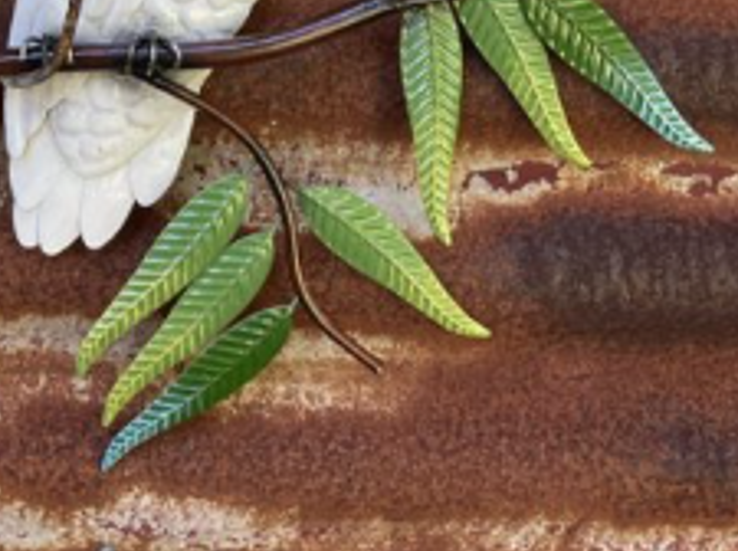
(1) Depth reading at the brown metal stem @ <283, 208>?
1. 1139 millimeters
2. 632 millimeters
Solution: 1.
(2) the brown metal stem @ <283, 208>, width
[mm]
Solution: 7 millimeters.
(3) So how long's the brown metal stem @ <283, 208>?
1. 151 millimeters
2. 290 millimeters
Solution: 1.
